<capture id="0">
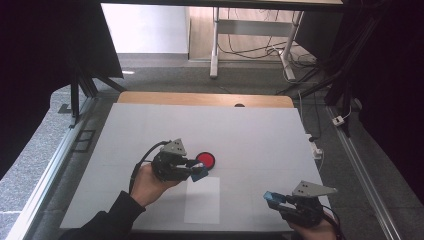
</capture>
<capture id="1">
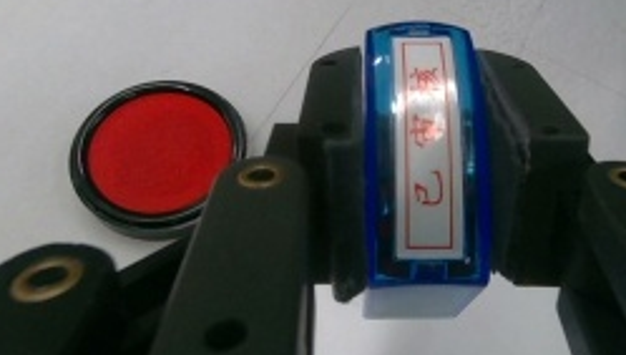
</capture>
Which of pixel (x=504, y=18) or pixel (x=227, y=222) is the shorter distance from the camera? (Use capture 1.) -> Closer: pixel (x=227, y=222)
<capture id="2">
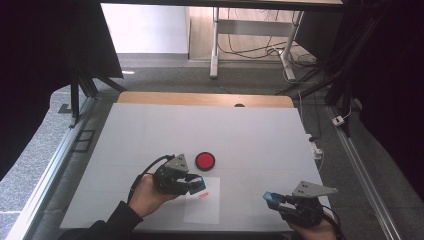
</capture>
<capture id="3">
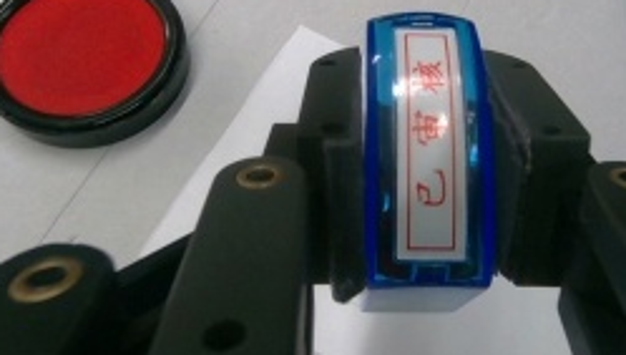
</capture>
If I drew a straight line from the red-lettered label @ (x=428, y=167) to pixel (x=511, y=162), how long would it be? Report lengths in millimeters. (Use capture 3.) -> The distance is about 13 mm.
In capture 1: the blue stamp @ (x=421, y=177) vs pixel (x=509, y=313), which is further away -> The farther one is pixel (x=509, y=313).
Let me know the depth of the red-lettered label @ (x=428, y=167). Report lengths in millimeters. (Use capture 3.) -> That's 83 mm.
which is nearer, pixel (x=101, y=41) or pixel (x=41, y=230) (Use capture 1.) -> That would be pixel (x=41, y=230).
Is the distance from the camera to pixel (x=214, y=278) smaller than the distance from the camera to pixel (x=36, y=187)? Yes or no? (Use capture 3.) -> Yes
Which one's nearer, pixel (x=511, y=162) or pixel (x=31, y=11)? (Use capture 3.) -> pixel (x=511, y=162)
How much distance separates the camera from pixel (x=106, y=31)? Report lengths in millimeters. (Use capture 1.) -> The camera is 269 mm from pixel (x=106, y=31).
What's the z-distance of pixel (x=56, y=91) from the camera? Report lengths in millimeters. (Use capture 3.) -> Somewhere near 192 mm.
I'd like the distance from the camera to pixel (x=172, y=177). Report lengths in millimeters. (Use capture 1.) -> The depth is 223 mm.
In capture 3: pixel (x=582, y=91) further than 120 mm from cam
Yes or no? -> Yes
